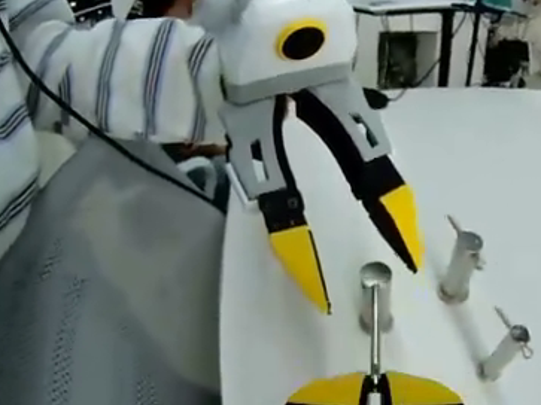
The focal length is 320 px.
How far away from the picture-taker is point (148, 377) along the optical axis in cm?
19.2

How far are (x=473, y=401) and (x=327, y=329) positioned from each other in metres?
0.120

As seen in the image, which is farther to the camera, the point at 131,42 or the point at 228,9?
the point at 131,42

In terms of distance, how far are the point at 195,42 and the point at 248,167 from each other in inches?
4.50

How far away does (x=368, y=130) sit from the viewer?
0.180 meters

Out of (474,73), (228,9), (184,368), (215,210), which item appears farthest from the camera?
(474,73)

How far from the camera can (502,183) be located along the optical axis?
29.2 cm

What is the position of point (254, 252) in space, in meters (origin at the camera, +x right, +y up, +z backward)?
(-0.017, -0.047, -0.301)

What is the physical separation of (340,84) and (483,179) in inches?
9.48

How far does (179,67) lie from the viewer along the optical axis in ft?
0.692

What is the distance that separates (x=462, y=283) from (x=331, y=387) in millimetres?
158

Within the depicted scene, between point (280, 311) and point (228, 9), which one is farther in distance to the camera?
point (280, 311)

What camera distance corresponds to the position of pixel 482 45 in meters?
1.535

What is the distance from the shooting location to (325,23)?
0.134m

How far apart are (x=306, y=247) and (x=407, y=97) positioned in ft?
1.536

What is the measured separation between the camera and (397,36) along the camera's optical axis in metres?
1.878

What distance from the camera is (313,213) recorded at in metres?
0.323

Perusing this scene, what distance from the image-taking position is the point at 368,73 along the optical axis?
184.2 cm

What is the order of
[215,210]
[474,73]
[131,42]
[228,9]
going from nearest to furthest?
[228,9]
[131,42]
[215,210]
[474,73]

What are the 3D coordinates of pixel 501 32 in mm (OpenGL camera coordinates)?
(1413, 1233, -1469)

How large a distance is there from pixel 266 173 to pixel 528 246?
25.2cm

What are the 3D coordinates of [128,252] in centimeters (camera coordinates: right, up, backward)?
(-11.8, -3.6, -23.7)

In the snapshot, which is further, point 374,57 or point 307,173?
point 374,57
